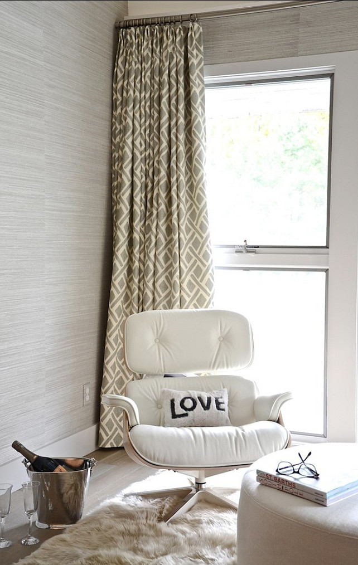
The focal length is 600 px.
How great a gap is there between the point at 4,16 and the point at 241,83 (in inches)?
56.2

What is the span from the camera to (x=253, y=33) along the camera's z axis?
136 inches

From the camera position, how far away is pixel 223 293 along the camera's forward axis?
12.2 ft

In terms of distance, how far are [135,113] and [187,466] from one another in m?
2.13

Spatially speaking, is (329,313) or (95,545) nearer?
(95,545)

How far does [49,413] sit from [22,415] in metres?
0.24

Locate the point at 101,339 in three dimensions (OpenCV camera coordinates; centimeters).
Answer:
(-47, 35, 364)

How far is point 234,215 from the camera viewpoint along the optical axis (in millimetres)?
3672

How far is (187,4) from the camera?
355 cm

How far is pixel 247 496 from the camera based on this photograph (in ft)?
6.25

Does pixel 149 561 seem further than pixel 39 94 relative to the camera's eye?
No

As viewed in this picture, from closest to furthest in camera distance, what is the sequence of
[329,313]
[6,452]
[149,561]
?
[149,561], [6,452], [329,313]

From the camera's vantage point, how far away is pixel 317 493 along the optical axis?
1.79 metres

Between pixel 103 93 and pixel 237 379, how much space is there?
1.88 m

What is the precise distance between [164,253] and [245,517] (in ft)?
6.33

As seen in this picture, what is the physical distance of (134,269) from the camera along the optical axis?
359cm

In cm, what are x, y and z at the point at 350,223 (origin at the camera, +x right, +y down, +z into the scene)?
(95, -33, 330)

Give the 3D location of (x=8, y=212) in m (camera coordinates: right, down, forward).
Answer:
(-0.79, -0.33, 2.78)

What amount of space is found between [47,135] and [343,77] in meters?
1.64

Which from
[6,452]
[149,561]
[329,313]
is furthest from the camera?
[329,313]

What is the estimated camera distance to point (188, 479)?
293 cm

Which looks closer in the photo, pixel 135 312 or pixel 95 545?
pixel 95 545

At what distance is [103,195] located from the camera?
3.62 metres
